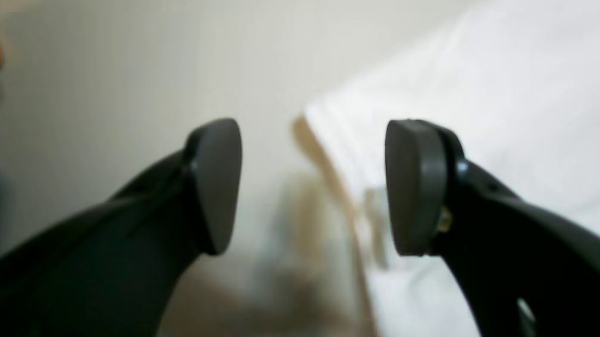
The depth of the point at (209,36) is 10.0 inches.
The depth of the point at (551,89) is 6.3 inches.
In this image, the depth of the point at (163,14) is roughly 10.4 inches.
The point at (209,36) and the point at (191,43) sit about 0.7 inches from each other.
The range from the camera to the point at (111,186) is 12.7 inches.
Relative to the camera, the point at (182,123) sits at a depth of 10.8 inches.
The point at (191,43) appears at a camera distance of 10.2 inches.
